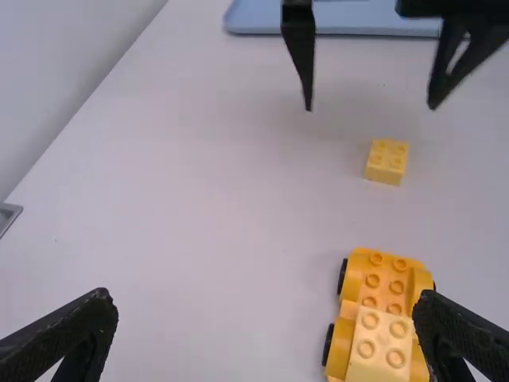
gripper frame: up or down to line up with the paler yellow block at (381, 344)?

down

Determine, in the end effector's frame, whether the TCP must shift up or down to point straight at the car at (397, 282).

down

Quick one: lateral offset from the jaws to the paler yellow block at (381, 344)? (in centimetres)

right: 6.8 centimetres

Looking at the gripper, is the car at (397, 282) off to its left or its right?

right

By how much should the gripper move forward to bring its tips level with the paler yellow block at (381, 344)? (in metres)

roughly 0.050 metres

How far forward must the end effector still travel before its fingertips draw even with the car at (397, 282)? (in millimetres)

roughly 92 millimetres

